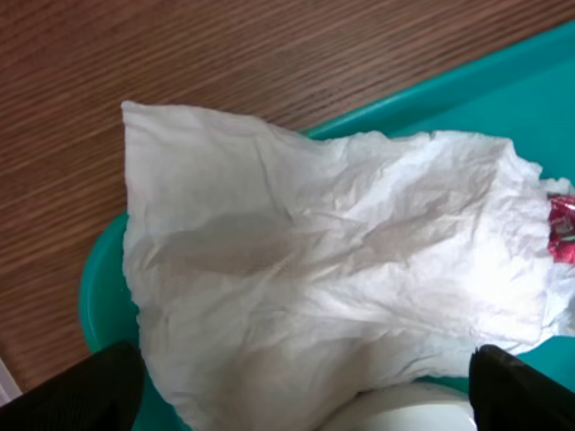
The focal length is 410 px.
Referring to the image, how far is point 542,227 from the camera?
0.136m

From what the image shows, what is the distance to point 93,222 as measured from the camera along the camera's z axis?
0.192 m

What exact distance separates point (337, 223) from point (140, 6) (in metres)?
0.134

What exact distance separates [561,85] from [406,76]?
0.071 m

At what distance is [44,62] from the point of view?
19.1 cm

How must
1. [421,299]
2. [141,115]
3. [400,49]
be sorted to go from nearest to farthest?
[421,299]
[141,115]
[400,49]

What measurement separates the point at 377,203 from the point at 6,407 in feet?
0.400

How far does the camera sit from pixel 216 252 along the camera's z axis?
158 mm

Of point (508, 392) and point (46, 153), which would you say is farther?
point (46, 153)

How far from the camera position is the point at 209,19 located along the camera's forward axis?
0.616 ft

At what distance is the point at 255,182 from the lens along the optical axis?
16.0cm

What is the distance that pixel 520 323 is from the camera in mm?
137

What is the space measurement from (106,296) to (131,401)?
0.319ft

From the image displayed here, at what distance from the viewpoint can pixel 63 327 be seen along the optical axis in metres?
0.194

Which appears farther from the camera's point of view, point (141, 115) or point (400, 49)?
point (400, 49)

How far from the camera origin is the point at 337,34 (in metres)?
0.186

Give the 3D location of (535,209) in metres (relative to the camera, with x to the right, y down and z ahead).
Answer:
(0.087, -0.002, 0.138)

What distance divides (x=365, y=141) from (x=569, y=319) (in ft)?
0.365

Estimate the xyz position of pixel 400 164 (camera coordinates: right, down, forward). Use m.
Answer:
(0.043, -0.019, 0.152)

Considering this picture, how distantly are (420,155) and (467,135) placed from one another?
2.0 cm

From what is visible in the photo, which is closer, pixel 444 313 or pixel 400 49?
pixel 444 313

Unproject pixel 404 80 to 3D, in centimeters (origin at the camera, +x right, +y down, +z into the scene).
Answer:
(5.4, -6.2, 18.6)

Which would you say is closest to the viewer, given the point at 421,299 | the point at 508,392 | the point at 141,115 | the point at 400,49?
the point at 508,392
